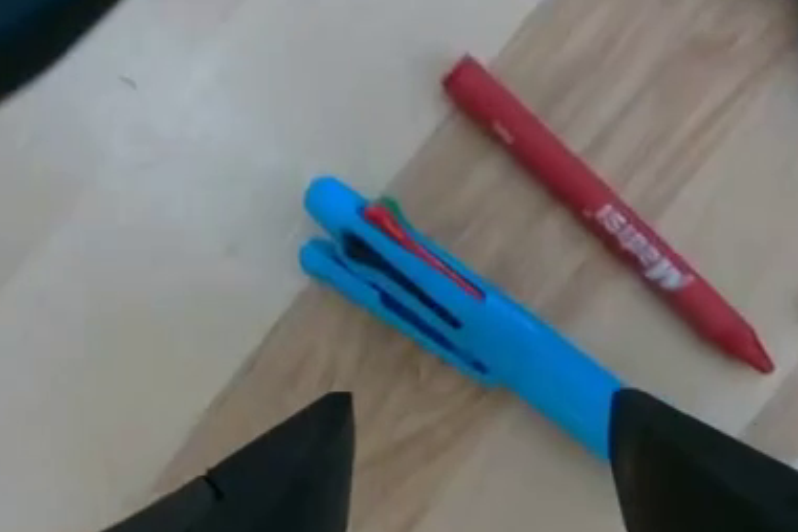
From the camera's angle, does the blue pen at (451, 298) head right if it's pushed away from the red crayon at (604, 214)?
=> No.
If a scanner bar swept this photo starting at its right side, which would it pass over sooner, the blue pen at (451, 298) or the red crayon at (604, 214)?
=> The red crayon.
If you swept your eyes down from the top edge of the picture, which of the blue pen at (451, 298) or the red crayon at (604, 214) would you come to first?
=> The red crayon.
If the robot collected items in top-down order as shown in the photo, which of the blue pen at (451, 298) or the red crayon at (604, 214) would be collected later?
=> The blue pen.
